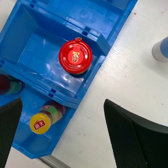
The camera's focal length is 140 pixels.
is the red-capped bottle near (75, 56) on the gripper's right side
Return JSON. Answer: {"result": true}
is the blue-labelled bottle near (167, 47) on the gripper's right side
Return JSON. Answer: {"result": true}
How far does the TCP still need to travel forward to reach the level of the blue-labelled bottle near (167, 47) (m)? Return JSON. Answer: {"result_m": 0.191}
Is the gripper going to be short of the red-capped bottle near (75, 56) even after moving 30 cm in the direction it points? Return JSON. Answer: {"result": false}
